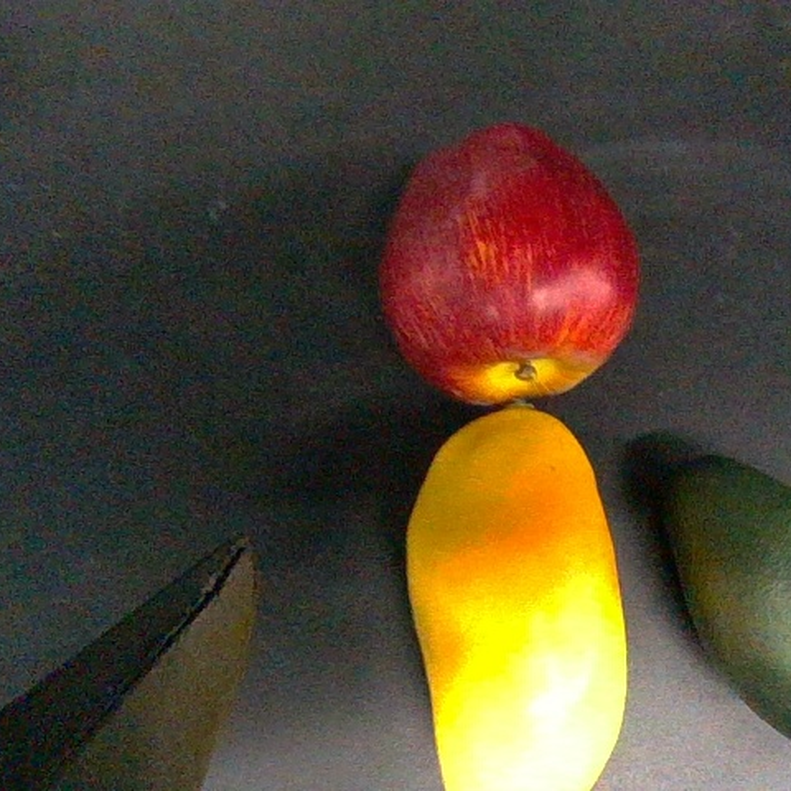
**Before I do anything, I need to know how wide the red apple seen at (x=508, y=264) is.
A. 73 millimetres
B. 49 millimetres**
A

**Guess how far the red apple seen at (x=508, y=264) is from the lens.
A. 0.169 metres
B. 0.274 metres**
A

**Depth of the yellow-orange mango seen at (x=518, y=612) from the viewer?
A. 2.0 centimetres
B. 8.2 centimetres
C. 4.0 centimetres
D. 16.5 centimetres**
D

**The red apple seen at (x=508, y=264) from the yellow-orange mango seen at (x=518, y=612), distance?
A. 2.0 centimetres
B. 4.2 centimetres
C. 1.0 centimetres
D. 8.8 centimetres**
D

